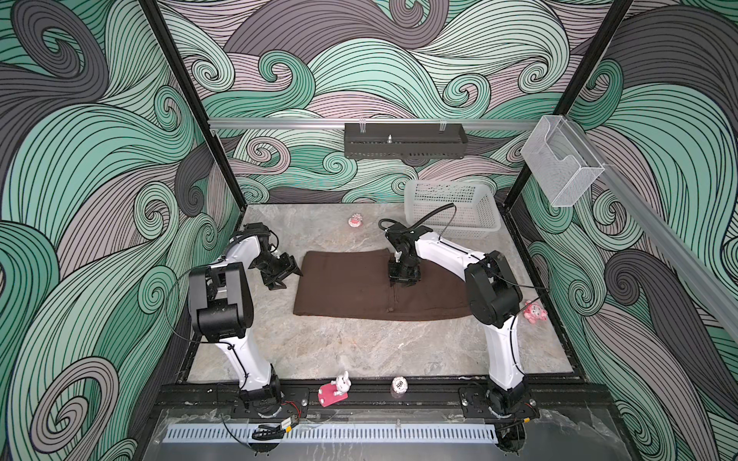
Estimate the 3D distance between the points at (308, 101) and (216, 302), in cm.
71.1
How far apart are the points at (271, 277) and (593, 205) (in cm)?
99.0
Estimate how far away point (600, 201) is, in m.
0.813
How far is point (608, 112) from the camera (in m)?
0.786
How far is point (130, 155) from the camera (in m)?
0.688
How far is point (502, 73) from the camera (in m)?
0.877
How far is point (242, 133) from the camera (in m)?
1.027
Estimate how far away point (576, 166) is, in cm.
75.9
